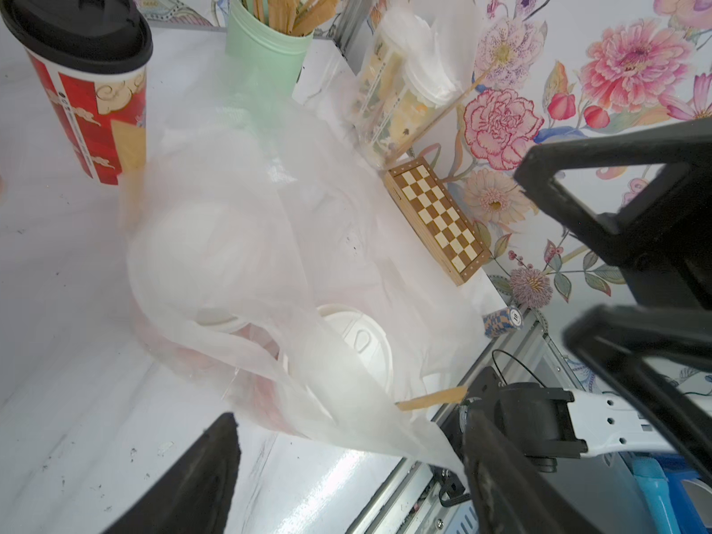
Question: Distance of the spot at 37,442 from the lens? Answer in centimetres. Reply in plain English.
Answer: From the lens, the spot at 37,442 is about 25 centimetres away.

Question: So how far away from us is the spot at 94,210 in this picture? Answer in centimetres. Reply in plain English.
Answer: Along the camera's viewing axis, the spot at 94,210 is 33 centimetres out.

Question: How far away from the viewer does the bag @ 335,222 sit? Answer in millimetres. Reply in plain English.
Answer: From where the picture was taken, the bag @ 335,222 is about 488 millimetres away.

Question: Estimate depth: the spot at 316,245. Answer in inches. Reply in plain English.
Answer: The spot at 316,245 is at a depth of 18 inches.

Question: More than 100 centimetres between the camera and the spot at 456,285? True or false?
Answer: false

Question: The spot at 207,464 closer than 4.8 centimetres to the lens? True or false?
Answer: false

